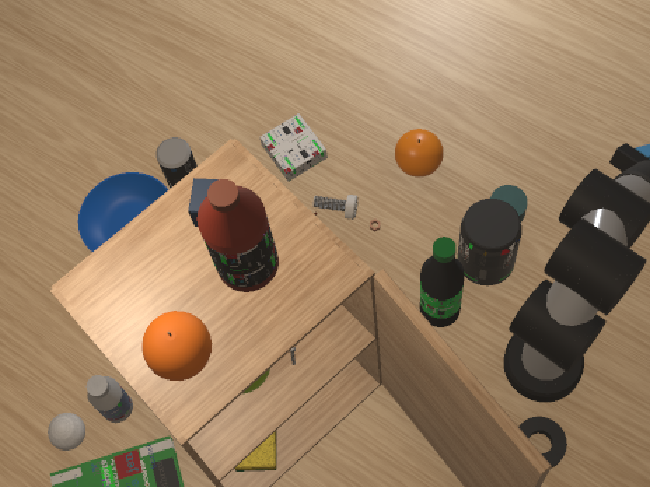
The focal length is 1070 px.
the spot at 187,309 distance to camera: 1.2 meters
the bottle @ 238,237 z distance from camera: 1.1 meters
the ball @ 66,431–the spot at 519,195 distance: 0.8 meters
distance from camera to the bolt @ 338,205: 1.7 meters
